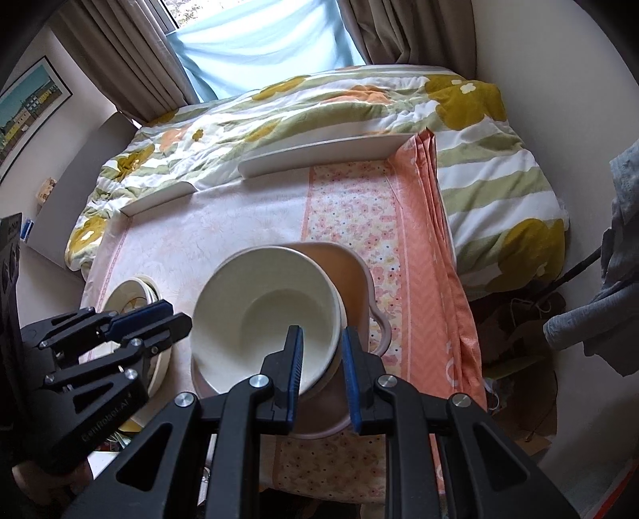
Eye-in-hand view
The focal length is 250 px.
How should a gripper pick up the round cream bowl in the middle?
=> Grip it gently by the rim and lift it straight up so it doesn't knock against the dish beneath it.
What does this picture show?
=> It shows black grippers above stacked dishes on a patterned cloth, with a bed and a curtained window behind.
is point (285, 69) behind point (300, 143) depth-wise
=> Yes.
From the camera, how far is the tan dish seen at (352, 279), in millimeters?
=> About 168 millimetres.
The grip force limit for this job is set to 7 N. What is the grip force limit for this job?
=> The grip force limit is 7 N.
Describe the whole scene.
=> Black gripper jaws with blue tips reach over a cloth-covered surface holding stacked bowls and dishes. Behind it is a bed with a flowered and striped cover, next to a window with brown curtains. A framed picture hangs on the wall at the left.
